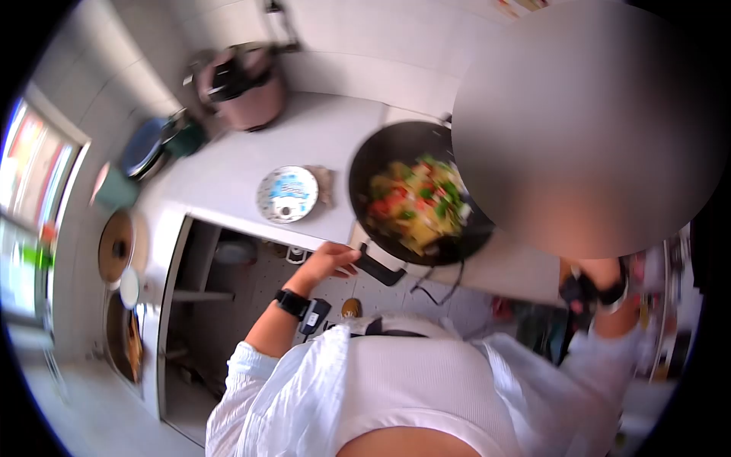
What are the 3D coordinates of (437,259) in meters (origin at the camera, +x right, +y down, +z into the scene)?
(0.202, 0.060, 0.532)

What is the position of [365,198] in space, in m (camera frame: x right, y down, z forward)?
(0.032, -0.088, 0.563)

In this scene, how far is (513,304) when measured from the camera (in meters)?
1.111

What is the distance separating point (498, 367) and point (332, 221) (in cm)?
53.6

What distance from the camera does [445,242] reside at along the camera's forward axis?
0.504m

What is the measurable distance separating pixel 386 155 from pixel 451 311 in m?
1.026

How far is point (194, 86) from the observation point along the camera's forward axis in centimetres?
56.5

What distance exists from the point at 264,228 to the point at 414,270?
0.833 metres

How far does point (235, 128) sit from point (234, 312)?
43.40 inches

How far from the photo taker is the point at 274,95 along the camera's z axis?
0.642 metres

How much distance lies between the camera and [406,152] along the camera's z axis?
589mm

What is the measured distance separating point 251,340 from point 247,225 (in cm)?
44.3

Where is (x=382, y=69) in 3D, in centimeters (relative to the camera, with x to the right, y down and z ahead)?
(9.7, -53.6, 61.4)

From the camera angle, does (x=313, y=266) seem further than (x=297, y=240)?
No

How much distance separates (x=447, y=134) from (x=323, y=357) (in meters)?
0.577

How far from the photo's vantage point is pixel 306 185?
66.6 centimetres

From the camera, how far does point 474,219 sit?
0.533 m

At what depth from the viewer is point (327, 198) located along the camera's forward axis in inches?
26.34

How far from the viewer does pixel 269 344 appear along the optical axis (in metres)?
0.338

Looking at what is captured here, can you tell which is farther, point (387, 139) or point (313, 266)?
point (387, 139)
